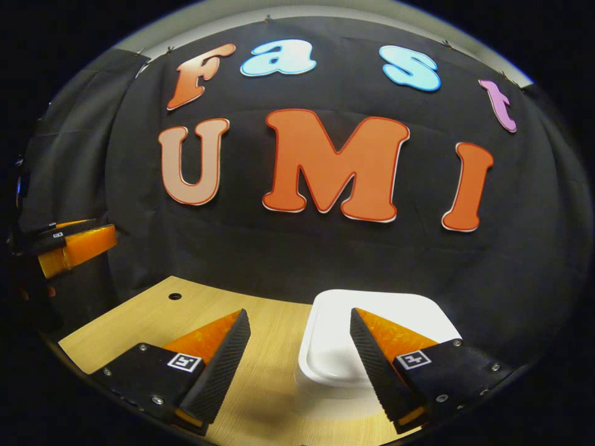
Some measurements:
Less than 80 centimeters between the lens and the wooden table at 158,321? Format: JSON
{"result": true}
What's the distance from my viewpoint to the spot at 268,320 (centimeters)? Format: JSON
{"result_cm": 57.1}
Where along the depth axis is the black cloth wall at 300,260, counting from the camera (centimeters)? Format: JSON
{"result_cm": 56.8}
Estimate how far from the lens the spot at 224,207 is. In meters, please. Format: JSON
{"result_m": 0.543}
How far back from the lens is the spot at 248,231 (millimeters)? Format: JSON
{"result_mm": 560}
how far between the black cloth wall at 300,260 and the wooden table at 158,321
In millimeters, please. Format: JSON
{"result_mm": 527}
